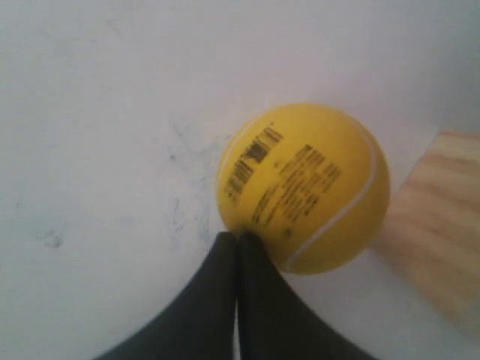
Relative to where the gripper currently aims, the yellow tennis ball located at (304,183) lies 2.1cm to the right and 2.6cm up.
